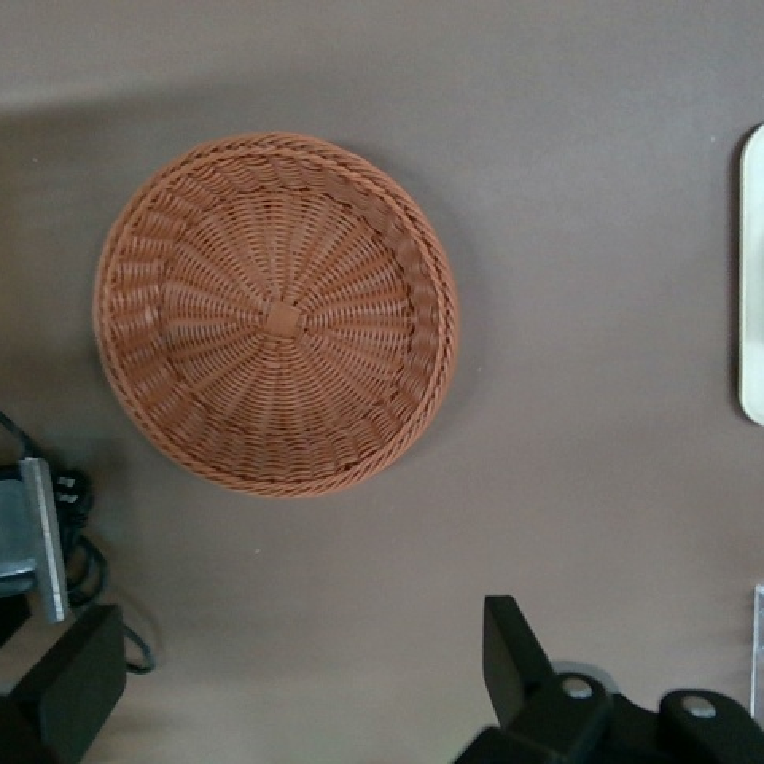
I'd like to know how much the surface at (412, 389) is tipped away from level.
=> 56°.
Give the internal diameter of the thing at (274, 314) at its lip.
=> 0.274 m.
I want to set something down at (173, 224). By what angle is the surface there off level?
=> 48°.
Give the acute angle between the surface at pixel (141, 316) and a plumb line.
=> 43°.
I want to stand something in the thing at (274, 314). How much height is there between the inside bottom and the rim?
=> 0.045 m.
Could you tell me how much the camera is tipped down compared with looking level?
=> 76°.
